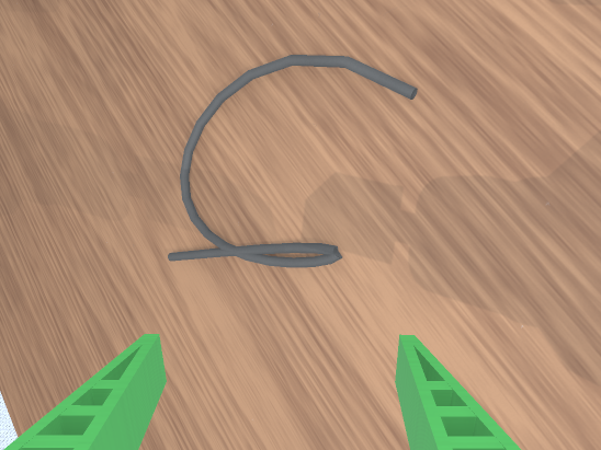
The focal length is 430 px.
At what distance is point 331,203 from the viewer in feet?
0.686

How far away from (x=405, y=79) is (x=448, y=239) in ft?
0.240

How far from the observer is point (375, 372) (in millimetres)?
200

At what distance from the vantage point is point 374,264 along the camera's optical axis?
7.81 inches

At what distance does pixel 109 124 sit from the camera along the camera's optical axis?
0.299 m

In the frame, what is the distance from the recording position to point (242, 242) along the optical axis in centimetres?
24.0

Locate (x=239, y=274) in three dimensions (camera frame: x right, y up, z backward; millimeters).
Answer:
(-34, -28, -242)

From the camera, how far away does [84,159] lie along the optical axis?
1.034 feet

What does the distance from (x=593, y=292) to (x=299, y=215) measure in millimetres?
130

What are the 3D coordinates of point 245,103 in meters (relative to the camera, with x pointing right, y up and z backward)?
(-0.030, 0.067, -0.235)

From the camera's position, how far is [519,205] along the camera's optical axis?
0.541ft

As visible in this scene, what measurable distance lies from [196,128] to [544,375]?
21.0 cm

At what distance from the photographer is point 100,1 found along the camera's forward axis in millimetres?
299

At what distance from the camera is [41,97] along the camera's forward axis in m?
0.343

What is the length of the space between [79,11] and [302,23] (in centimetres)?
19.5

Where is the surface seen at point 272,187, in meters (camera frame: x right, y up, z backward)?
(-0.015, 0.020, -0.228)
